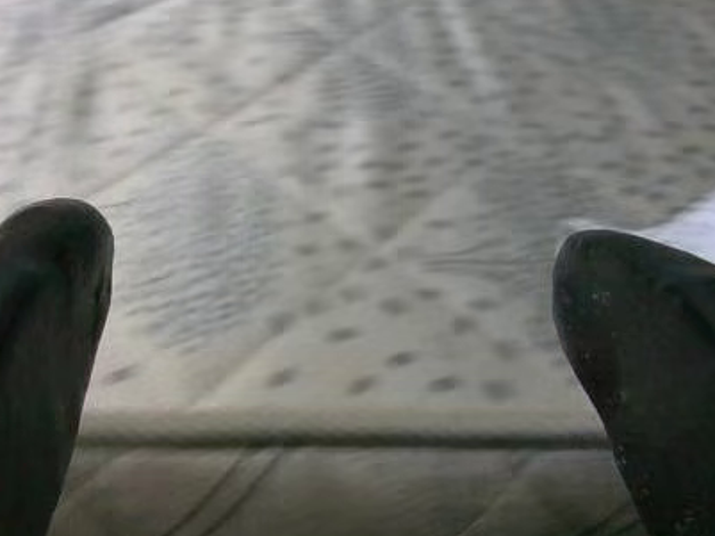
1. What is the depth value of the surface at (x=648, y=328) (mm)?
83mm
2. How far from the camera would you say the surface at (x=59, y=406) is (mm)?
82mm
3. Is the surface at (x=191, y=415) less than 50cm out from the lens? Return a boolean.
true
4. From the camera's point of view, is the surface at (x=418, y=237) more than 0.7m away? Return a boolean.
false
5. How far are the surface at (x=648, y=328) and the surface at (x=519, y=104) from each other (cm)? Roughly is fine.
29cm
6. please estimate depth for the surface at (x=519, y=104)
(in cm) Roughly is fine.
36cm
